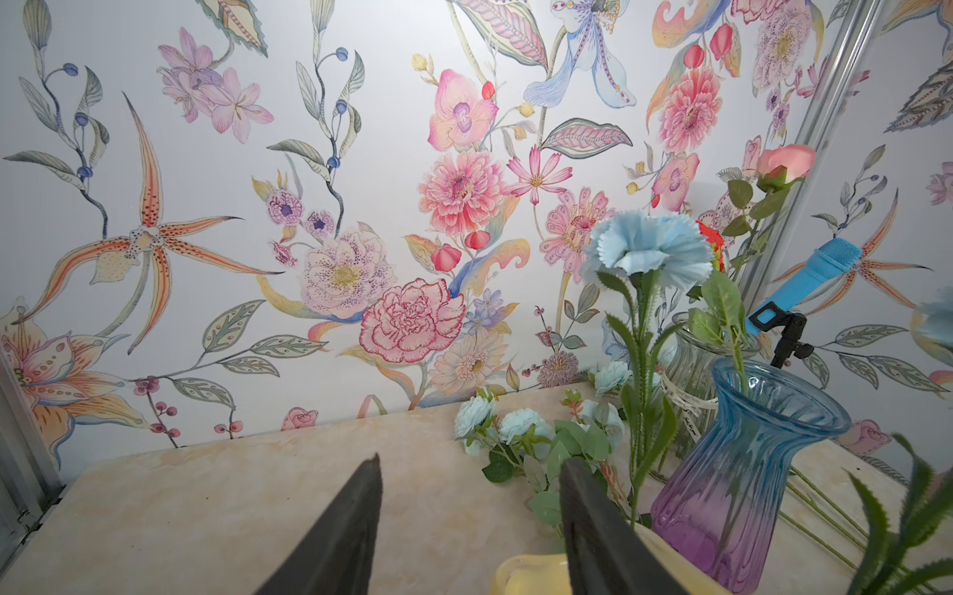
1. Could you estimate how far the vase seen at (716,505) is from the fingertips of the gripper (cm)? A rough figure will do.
38
